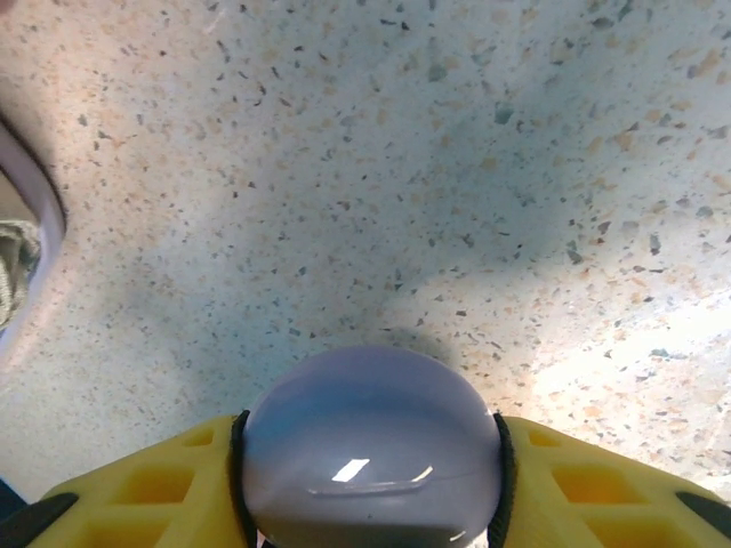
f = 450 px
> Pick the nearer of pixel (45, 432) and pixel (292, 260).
pixel (292, 260)
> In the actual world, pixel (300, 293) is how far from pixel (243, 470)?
0.081m
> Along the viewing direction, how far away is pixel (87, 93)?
0.148m
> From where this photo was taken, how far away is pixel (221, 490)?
0.066m
